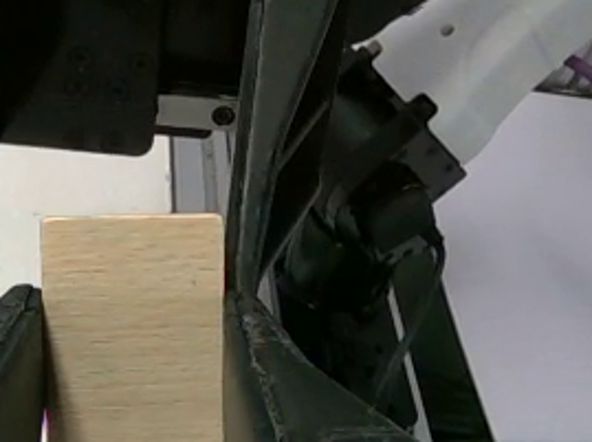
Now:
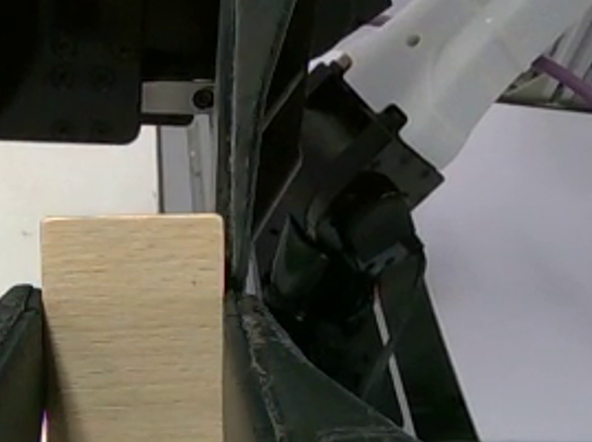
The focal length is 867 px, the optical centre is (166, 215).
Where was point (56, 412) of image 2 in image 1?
on the gripper
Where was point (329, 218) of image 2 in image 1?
[349, 207]
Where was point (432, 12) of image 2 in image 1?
[469, 1]
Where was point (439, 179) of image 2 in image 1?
[461, 173]
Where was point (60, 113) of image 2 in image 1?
moved
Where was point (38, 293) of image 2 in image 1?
on the gripper
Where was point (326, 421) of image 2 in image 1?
on the gripper
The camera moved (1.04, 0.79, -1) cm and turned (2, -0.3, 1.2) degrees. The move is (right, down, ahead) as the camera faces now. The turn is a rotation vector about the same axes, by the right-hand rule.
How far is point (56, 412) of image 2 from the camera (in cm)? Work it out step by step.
Match in image 1: it moves with the camera, so can't triangulate
Depth by eye ≈ 14.3 cm
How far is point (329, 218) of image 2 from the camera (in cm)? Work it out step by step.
Match in image 1: (349, 207)
Lens distortion: small
With the camera's turn undone = (349, 207) rotated by (-2, 0.3, -1.2) degrees = (354, 233)
Shift in x = 354 - 329 = 25 px
Pixels from centre = 354 - 166 = 188 px
Depth = (focal length × move right - pixels from centre × move ahead) / shift = (867 × 1.04 - 188 × (-1)) / 25 = (901.68 - (-188)) / 25 = 1089.68 / 25 = 43.6 cm
